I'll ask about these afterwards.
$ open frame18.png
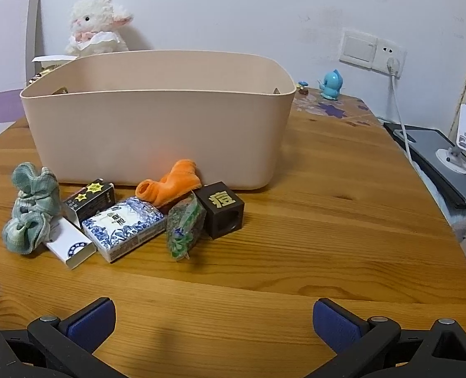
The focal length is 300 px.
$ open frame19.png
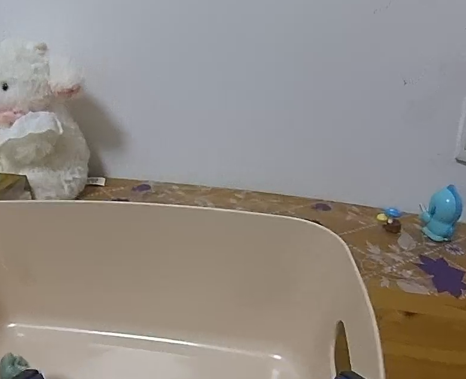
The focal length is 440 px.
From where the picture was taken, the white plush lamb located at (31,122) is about 50.9 cm away.
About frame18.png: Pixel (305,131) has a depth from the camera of 50.5 cm.
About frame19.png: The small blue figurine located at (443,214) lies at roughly 51.1 cm from the camera.
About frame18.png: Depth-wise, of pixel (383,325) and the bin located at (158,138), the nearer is pixel (383,325).
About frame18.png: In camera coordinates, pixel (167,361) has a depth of 18.5 cm.
